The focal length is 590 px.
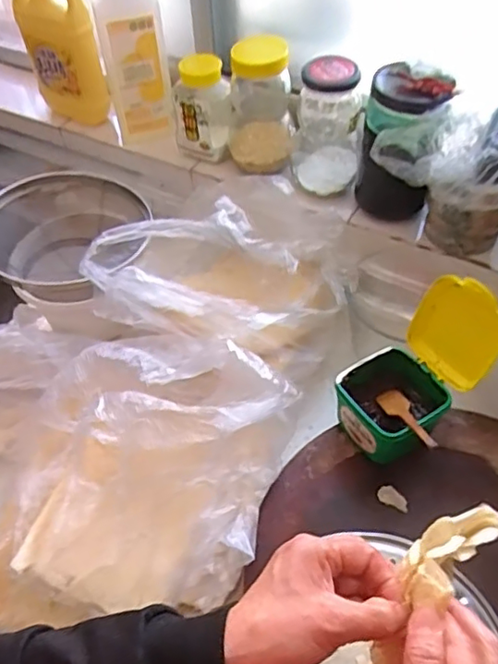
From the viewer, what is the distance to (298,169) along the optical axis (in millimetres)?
858

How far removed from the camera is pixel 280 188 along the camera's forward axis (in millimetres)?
764

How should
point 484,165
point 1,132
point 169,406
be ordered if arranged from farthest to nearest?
point 1,132 → point 484,165 → point 169,406

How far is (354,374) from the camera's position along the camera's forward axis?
65.6 cm

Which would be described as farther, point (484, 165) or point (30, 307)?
point (30, 307)

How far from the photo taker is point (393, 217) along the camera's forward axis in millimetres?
822

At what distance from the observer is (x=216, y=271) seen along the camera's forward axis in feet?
2.885

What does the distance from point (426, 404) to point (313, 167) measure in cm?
37.4

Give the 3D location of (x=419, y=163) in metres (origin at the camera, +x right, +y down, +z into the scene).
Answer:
(0.192, -0.189, 0.671)

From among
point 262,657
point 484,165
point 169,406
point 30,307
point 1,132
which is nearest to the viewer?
point 262,657

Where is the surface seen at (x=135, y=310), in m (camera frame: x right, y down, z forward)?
(-0.124, -0.023, 0.636)

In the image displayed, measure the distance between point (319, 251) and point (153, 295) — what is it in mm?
221

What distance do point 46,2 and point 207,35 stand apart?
23.4 cm

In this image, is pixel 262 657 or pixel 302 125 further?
pixel 302 125

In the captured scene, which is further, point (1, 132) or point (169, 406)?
point (1, 132)

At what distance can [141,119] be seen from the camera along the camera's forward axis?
91.6 cm

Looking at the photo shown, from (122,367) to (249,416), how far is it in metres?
0.152

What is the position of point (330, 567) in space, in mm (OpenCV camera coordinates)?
(48, 140, 345)

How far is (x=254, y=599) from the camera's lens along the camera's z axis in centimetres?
32.6

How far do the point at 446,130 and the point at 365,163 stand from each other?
0.131 meters

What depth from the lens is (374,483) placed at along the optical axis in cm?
62.8

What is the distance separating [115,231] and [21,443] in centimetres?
27.7

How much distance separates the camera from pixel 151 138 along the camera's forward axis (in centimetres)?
92.3
